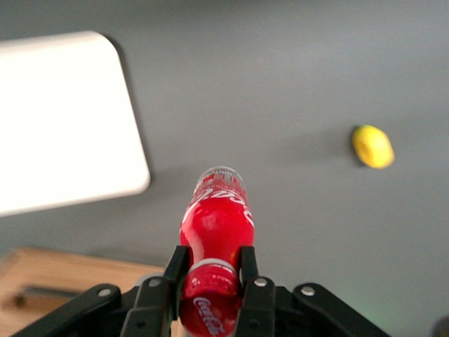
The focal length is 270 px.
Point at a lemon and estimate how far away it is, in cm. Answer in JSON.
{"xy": [372, 146], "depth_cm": 47.3}
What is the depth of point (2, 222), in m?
0.500
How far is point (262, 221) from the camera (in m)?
0.560
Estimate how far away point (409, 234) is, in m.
0.618
